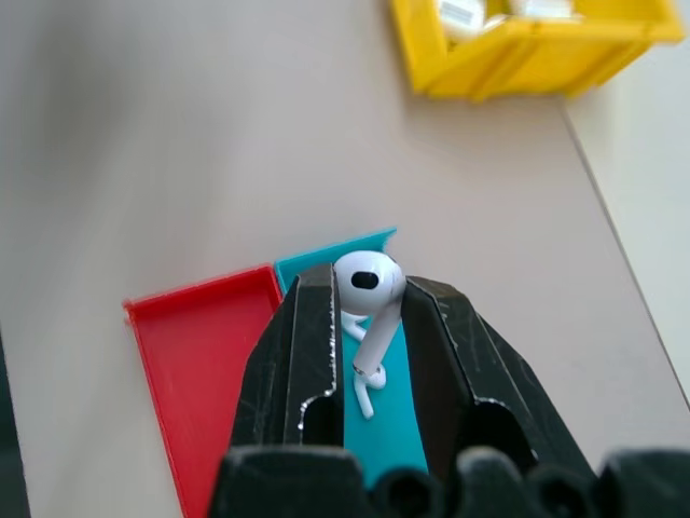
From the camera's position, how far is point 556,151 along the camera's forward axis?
13.22 inches

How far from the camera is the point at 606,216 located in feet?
1.09

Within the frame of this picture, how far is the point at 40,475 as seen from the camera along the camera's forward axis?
0.640 feet

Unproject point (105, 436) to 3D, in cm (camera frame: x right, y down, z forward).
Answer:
(-11.4, 8.7, 20.5)

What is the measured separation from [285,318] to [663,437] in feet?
1.11

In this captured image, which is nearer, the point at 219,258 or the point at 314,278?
the point at 314,278

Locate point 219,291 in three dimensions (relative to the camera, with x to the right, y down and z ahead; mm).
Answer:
(-63, 18, 223)

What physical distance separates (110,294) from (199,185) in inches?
3.10

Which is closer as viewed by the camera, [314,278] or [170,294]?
[314,278]

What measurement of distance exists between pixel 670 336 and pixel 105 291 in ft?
1.26

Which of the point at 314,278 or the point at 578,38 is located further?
the point at 578,38

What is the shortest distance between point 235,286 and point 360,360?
11.8 cm

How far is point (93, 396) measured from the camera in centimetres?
20.8

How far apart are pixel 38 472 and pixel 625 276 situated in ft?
1.27

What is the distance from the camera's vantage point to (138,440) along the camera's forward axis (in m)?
0.21

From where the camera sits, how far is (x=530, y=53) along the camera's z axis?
10.46 inches

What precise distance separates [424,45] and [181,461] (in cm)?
28.3

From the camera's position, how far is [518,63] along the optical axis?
0.901ft

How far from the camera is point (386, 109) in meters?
0.30

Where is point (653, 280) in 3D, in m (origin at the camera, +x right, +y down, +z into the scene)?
(0.243, 0.018, 0.325)

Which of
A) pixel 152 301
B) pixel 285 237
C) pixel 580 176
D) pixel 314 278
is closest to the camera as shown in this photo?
pixel 314 278

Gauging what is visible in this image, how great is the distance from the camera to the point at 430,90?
0.29m

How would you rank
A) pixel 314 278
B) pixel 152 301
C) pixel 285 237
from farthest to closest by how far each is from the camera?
pixel 285 237
pixel 152 301
pixel 314 278
